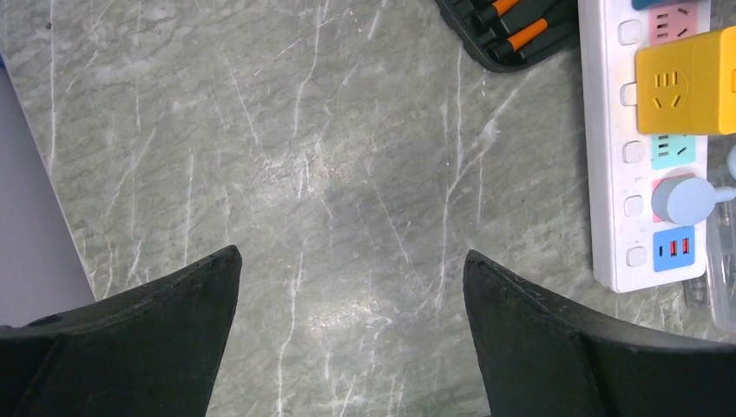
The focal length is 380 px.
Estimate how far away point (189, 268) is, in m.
0.116
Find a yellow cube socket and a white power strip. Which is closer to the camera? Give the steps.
Yellow cube socket: at (686, 67), depth ~ 22.9 cm
White power strip: at (627, 161), depth ~ 27.9 cm
Compare the depths: 22.9 < 27.9
Closer: yellow cube socket
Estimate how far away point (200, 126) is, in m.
0.330
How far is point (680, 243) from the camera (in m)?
0.296
